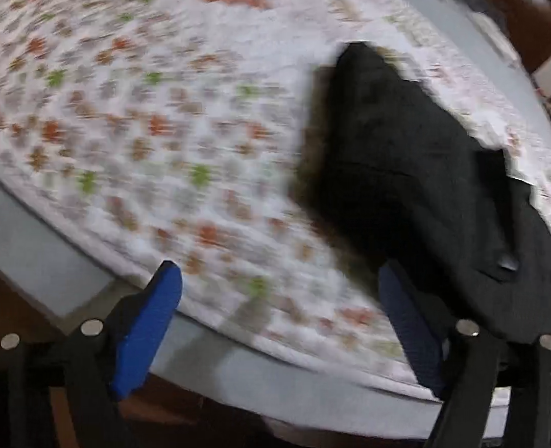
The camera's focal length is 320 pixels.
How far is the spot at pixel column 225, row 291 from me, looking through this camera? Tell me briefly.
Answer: 14.6 centimeters.
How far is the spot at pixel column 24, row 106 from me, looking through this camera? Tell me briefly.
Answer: 11.7 centimeters.
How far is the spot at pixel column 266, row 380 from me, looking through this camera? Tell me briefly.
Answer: 14.6 centimeters.
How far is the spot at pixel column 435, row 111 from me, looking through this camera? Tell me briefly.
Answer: 21.3 centimeters.
